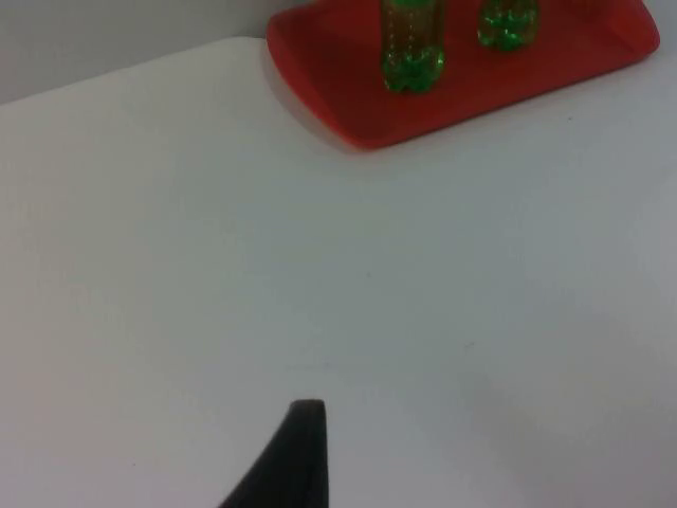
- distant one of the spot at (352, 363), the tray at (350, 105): The tray at (350, 105)
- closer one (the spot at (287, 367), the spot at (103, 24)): The spot at (287, 367)
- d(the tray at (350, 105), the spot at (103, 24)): 26.6 centimetres
